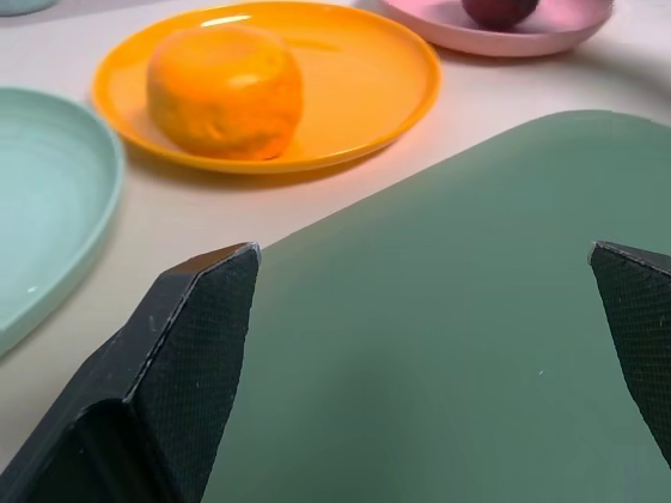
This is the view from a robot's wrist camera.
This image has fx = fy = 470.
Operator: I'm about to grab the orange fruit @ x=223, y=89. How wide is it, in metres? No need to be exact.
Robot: About 0.07 metres.
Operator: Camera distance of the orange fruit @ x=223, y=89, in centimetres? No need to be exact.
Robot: About 21 centimetres.
